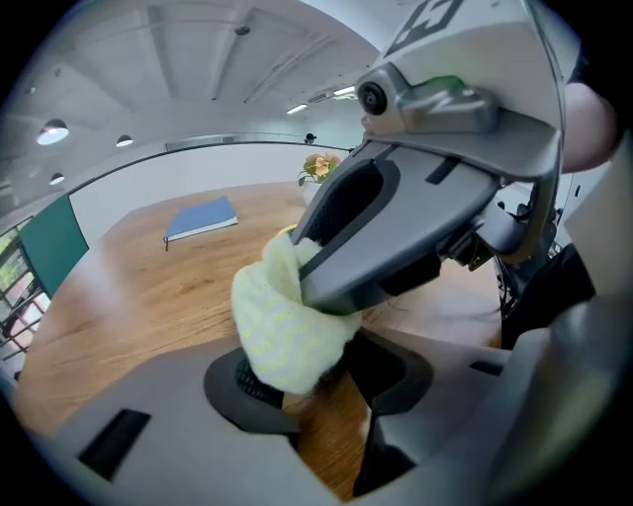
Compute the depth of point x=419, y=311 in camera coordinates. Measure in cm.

13.3

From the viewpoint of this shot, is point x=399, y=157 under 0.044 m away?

no

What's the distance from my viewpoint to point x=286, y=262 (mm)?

90

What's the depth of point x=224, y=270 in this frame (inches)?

6.6

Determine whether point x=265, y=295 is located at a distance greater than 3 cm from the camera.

yes

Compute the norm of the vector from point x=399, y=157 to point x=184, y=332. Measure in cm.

20.1

